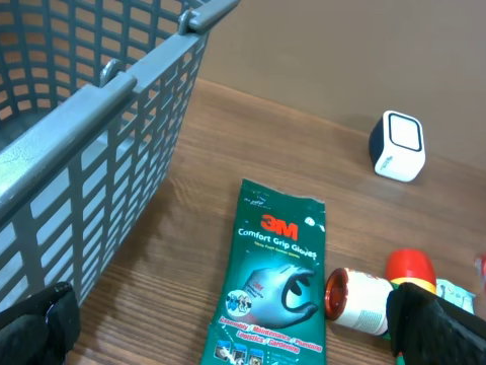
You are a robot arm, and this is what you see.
estimated width of the white barcode scanner at column 397, row 148 (inches): 4.3
the white barcode scanner at column 397, row 148 depth estimate (inches): 24.5
the basket at column 53, row 79 distance from lens (inches): 18.3
